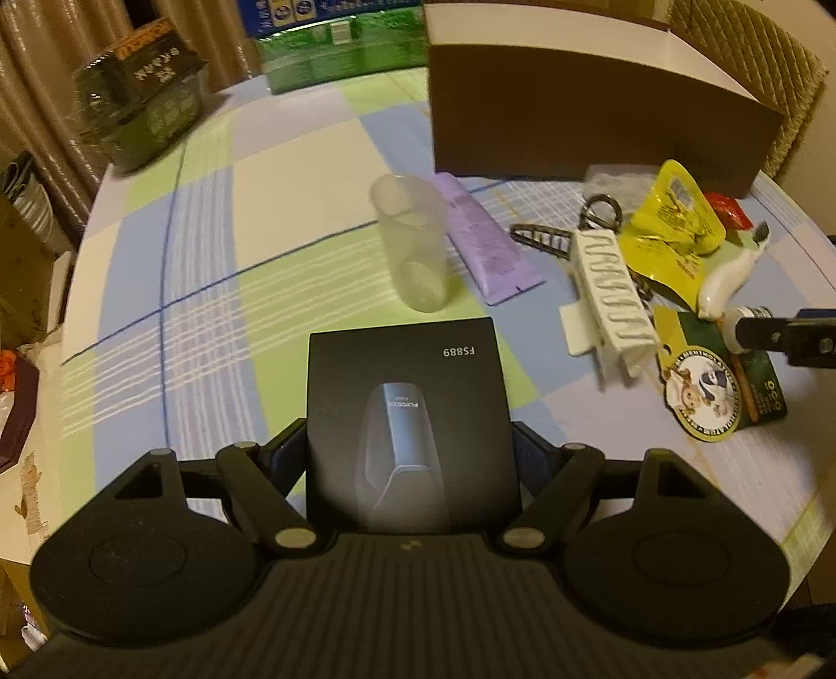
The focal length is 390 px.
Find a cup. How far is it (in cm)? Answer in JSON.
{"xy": [410, 208], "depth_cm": 19.8}
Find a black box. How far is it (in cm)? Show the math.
Pixel: (410, 420)
Edges: (308, 439), (510, 422)
Apparent size = sqrt((510 - 308)^2 + (439 - 422)^2) = 203 px
Real size: about 7.4 cm
Depth = focal length * real size / apparent size = 390 * 7.4 / 203 = 14.2 cm
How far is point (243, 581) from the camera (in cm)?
4.7
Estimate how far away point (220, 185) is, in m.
0.346
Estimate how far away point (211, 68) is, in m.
1.012
